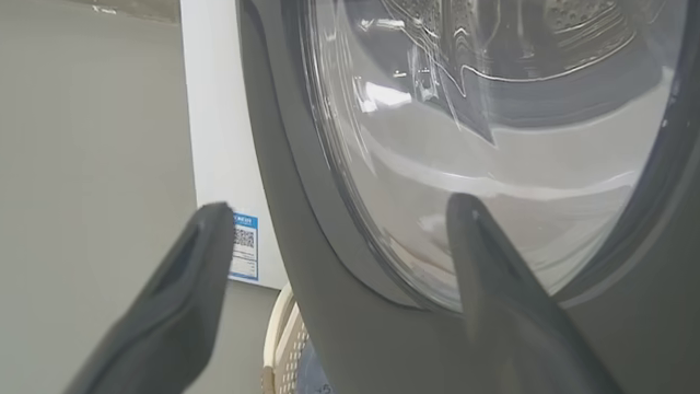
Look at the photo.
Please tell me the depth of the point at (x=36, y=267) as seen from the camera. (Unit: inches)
26.8 in
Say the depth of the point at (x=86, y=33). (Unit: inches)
45.4 in
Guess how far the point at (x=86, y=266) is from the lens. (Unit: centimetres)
69.3 cm
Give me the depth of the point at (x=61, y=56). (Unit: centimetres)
106.8 cm
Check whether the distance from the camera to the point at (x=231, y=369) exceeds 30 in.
Nope
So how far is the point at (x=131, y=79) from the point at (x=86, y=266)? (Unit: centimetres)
47.3 cm
